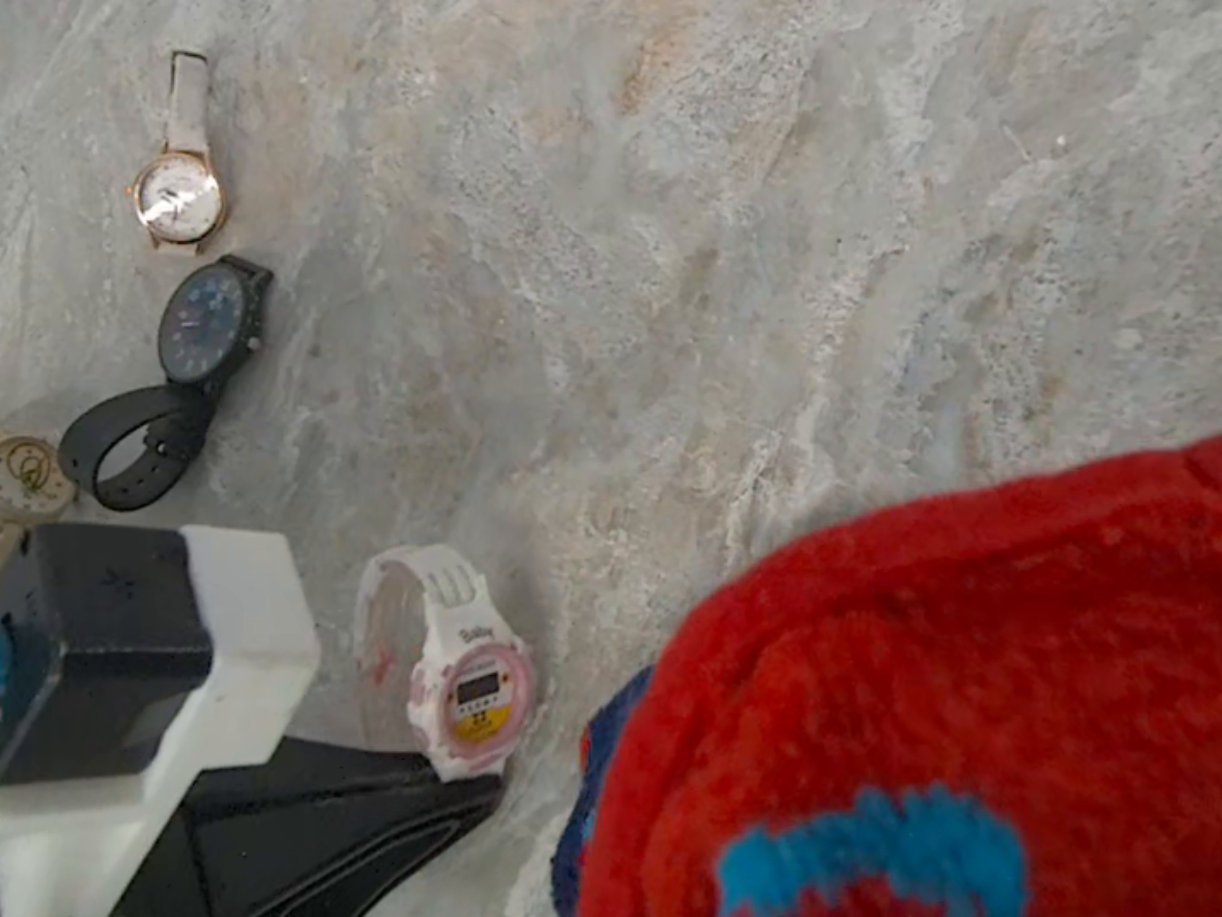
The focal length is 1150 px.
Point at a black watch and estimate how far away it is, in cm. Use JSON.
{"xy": [207, 335], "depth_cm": 38.3}
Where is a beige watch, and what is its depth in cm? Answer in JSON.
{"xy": [173, 193], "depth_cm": 39.7}
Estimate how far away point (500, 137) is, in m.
0.354
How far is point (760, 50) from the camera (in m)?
0.316
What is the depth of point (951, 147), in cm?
28.3
